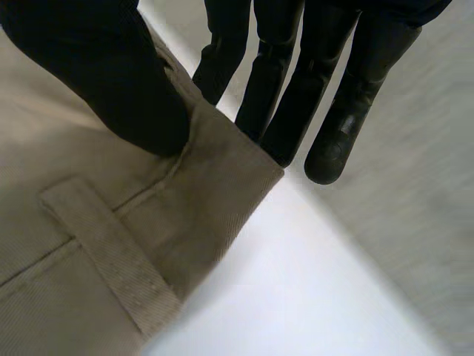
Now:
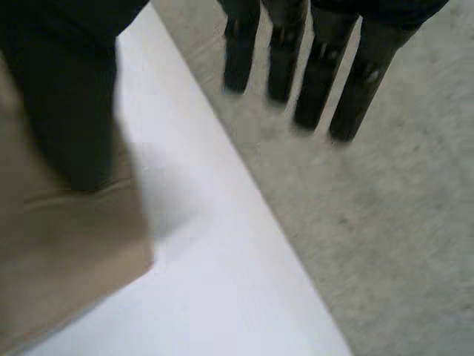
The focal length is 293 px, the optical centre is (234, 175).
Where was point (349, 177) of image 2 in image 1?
[450, 210]
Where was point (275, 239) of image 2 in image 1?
[377, 286]
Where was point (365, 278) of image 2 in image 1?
out of view
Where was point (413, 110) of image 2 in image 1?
out of view
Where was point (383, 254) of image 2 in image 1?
out of view
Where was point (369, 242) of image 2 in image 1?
out of view
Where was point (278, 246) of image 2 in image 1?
[382, 295]
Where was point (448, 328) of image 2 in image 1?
out of view
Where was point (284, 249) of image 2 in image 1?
[389, 296]
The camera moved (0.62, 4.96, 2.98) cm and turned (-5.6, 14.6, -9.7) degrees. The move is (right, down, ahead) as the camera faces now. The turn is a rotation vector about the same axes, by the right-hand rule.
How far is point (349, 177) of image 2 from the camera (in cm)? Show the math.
Match in image 1: (450, 210)
Lens distortion: small
Without the rotation = (450, 210) rotated by (5.6, -14.6, 9.7) degrees = (345, 204)
Parallax in y = 204 - 177 = 27 px
Pixels from centre = 204 - 175 = 29 px
Depth = (focal length * move down - pixels from centre * move ahead) / parallax = (293 * 4.96 - 29 * 2.98) / 27 = (1453.28 - 86.42) / 27 = 1366.86 / 27 = 50.6 cm
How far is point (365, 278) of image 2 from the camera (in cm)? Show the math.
Match in image 1: out of view, so can't triangulate
Depth by eye ~ 51.0 cm
